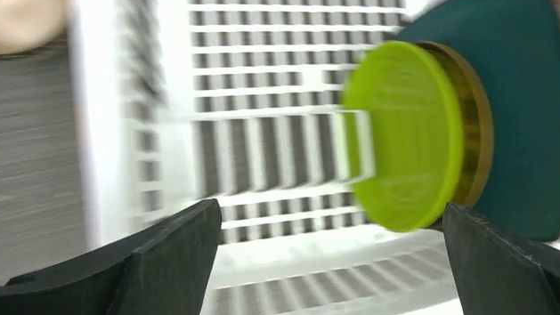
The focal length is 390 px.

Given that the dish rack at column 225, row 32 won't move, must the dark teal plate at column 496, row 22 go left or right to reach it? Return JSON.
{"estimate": "left"}
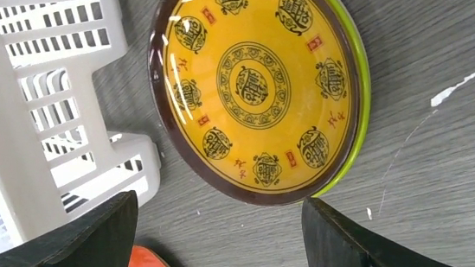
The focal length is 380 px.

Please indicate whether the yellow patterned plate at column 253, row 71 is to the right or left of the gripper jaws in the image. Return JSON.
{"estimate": "right"}
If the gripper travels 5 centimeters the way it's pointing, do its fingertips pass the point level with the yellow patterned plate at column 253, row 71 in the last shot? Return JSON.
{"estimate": false}
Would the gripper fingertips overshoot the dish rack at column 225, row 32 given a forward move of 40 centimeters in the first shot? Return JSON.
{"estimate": true}
